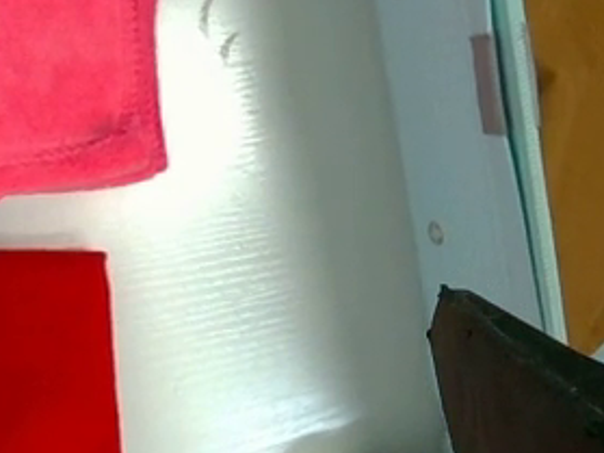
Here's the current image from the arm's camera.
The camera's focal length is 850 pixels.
Pixel 382,111 closer than pixel 139,159? Return JSON.
Answer:
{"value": false}
Find which of pixel 111,343 and pixel 412,339 lies farther from the camera. Return JSON.
Answer:
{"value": "pixel 412,339"}
Guess how far pixel 163,313 is from the lens. Measure in m. A rough figure will do. Return JSON.
Answer:
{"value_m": 0.34}
What's the camera's distance to pixel 237,315? Measure in m. A rough figure will do. Return JSON.
Answer:
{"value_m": 0.36}
In three-dimensional space, how far apart are pixel 237,315 and pixel 382,111? Measure in m. A rough figure will do. Return JSON.
Answer:
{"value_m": 0.11}
Estimate depth: pixel 135,419. Measure in m. A rough figure will do. Return JSON.
Answer:
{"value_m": 0.35}
